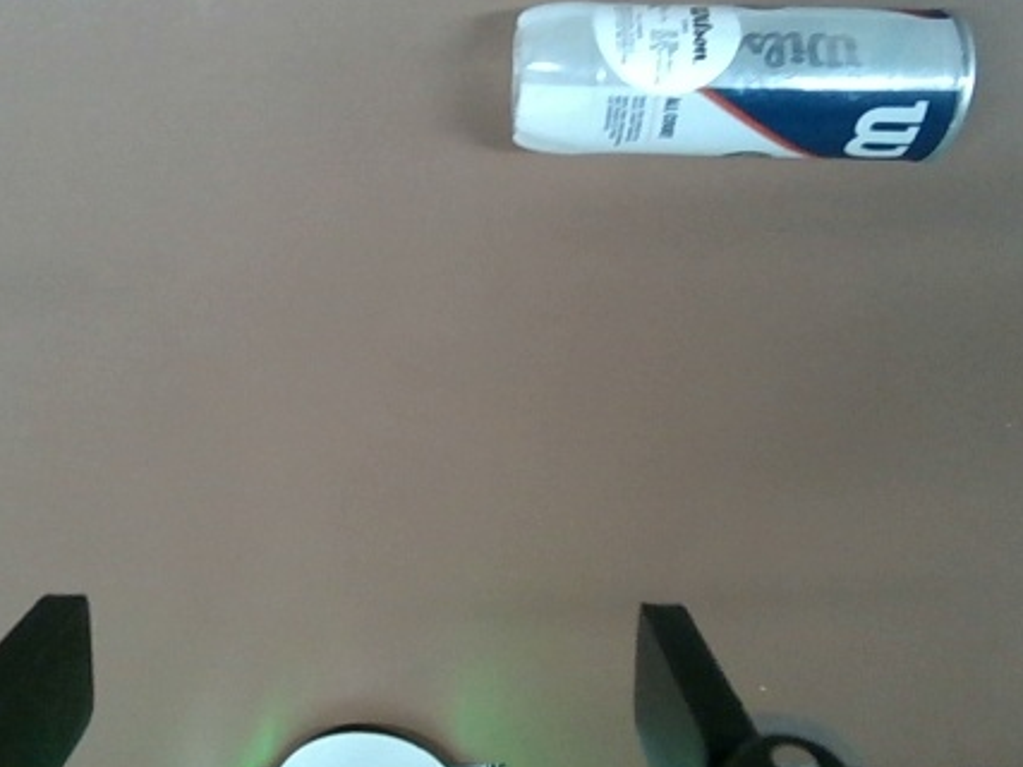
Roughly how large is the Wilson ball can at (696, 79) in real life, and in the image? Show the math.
True span ≈ 21.5 cm
Edge pixels: (510, 75), (970, 87)
Span in the image = √((970 - 510)² + (87 - 75)²) = 460 px
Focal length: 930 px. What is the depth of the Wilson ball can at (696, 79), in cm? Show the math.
Distance = focal length · true span / span in the image = 930 · 21.5 / 460 = 43.5 cm
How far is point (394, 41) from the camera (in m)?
0.506
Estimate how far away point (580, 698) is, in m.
0.677
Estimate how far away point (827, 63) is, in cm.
43.2
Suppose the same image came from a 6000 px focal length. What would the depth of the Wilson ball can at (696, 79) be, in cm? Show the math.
Distance = focal length · true span / span in the image = 6000 · 21.5 / 460 = 280.4 cm
